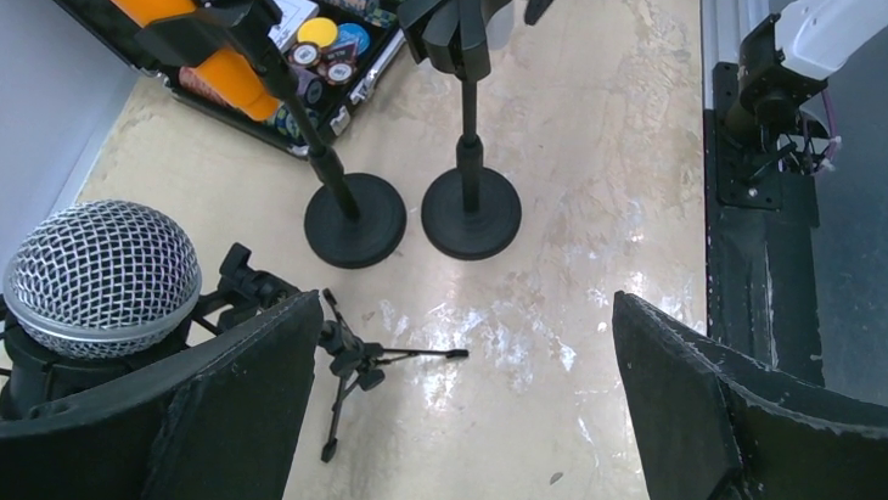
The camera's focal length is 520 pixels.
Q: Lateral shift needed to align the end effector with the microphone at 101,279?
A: I'd say 4.3 inches left.
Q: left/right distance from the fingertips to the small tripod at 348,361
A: 3.6 inches left, more or less.
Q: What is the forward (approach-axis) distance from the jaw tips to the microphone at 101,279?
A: The microphone at 101,279 is 0.4 inches ahead.
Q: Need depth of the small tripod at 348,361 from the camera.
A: I'd say 14.0 inches.
